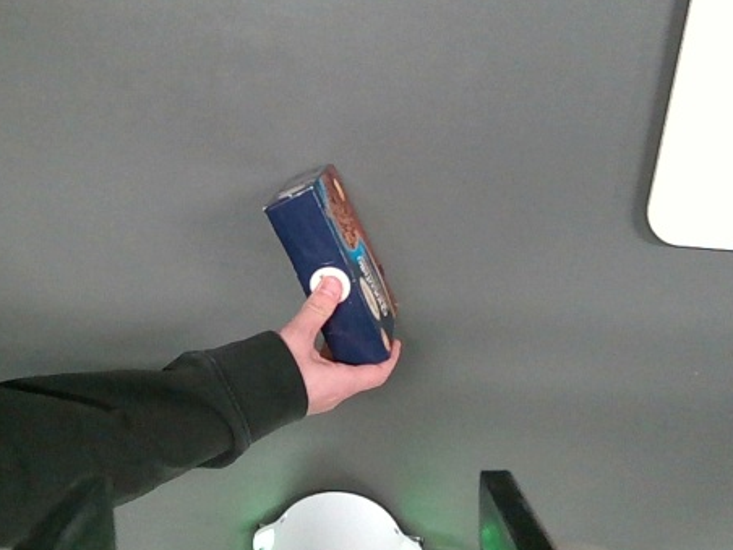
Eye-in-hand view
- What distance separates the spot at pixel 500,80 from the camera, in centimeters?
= 53.0
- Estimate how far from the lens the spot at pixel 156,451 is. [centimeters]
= 35.2
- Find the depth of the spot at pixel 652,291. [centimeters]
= 59.8
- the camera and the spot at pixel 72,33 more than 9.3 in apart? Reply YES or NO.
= YES.
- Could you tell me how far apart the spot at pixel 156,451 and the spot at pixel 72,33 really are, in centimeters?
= 36.5
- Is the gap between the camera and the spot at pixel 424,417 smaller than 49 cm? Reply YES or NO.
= NO.
